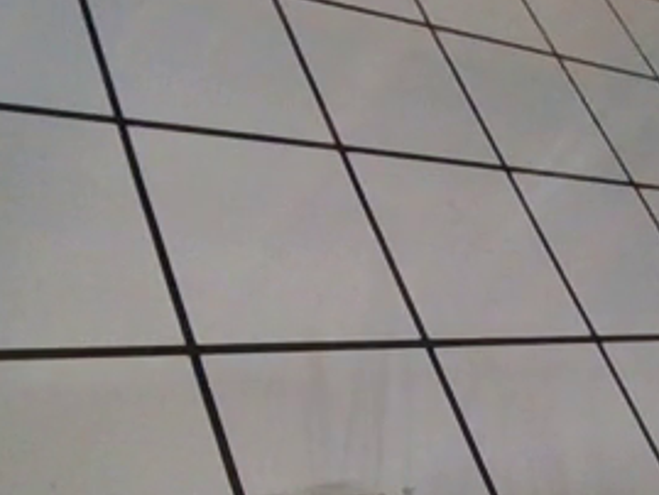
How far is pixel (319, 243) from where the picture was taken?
around 37.7 cm
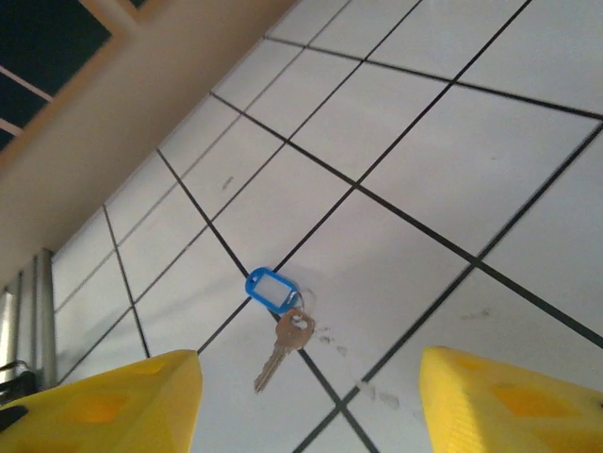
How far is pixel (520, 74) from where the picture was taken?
around 23.4 cm
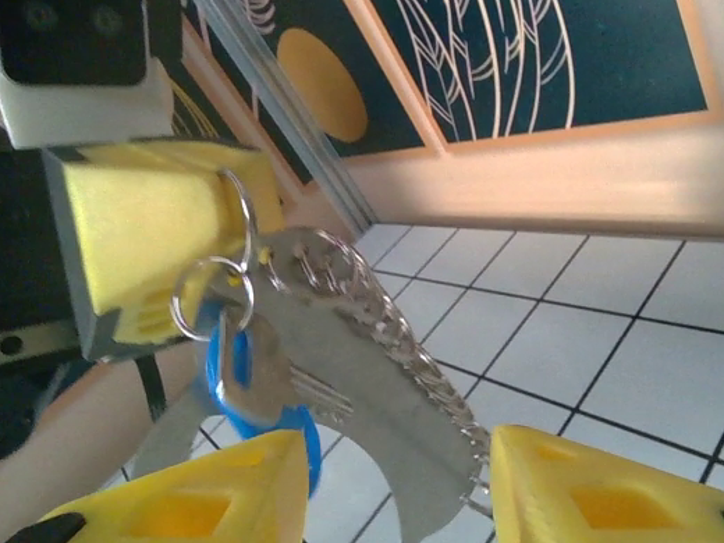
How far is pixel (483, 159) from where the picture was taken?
around 64.3 cm
